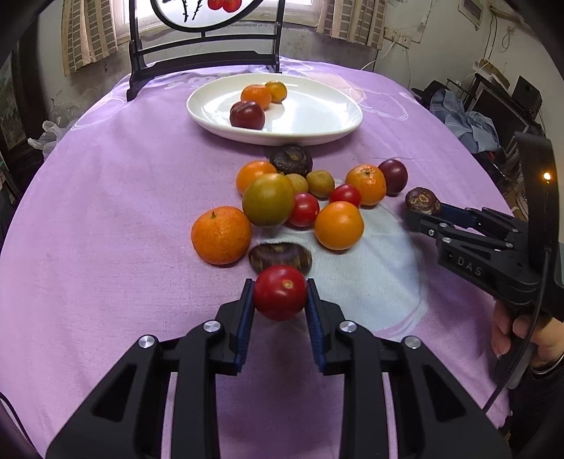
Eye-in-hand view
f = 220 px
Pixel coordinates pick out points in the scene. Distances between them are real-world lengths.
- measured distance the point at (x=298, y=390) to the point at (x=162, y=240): 153mm
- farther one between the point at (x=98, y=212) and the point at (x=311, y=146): the point at (x=311, y=146)
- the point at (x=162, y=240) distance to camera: 161mm
